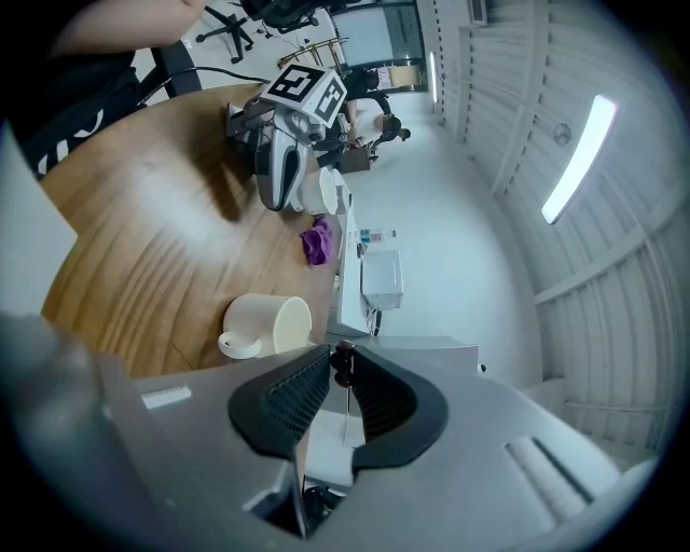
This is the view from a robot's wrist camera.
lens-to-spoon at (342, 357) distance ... 0.103 m.
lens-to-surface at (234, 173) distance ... 0.192 m.
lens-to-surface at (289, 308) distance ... 0.184 m.
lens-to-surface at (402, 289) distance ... 0.884 m.
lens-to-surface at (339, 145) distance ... 1.365 m.
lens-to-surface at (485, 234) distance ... 1.566 m.
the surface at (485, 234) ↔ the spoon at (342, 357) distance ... 2.298 m.
